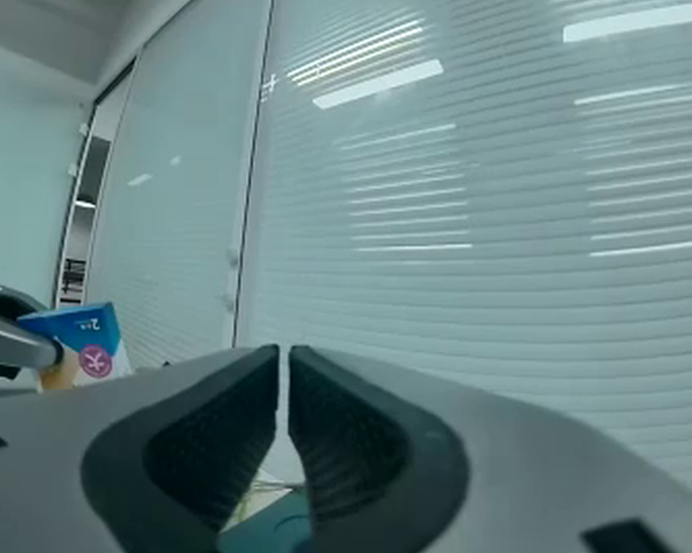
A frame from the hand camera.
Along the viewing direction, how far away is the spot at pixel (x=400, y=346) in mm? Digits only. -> 501
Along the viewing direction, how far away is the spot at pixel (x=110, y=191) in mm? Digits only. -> 1123
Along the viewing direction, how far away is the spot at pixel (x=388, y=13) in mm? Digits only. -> 502
